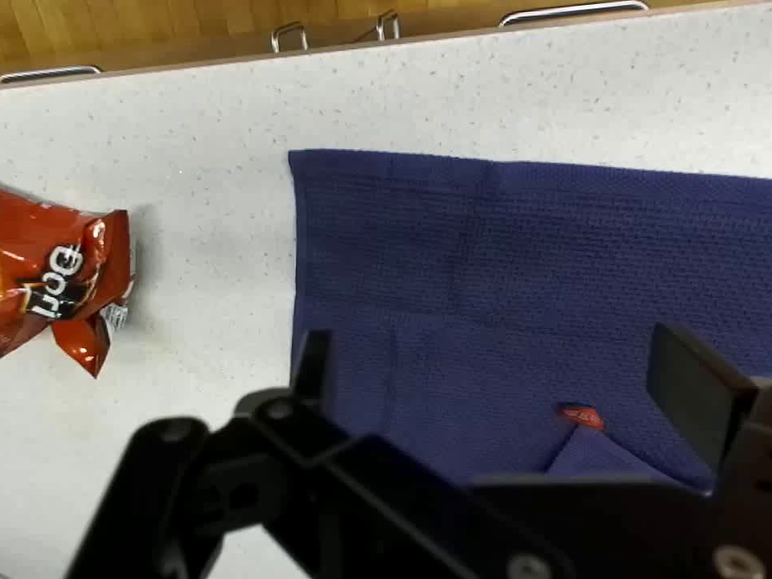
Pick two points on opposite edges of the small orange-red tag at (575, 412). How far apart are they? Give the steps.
Actual span ≈ 3.3 cm
Opposite edges: (559, 407), (602, 421)
Span in pixels = √((602 − 559)² + (421 − 407)²) = 45 px
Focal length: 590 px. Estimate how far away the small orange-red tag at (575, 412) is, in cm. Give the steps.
Depth = focal length × actual span ÷ span in pixels = 590 × 3.3 ÷ 45 = 43.3 cm
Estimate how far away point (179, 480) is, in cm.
9.3
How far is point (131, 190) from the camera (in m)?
0.412
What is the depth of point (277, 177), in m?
0.389
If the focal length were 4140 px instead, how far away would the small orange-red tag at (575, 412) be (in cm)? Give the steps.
Depth = focal length × actual span ÷ span in pixels = 4140 × 3.3 ÷ 45 = 303.6 cm
